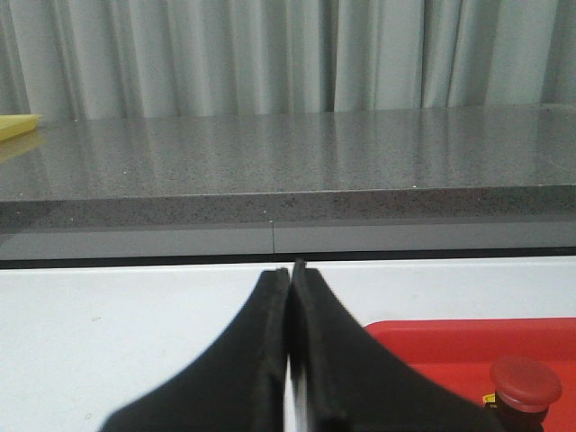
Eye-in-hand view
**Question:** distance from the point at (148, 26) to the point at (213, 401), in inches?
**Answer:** 45

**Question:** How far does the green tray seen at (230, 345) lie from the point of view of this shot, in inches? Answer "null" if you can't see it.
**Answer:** null

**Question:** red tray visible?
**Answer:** yes

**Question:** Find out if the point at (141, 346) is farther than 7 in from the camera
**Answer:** yes

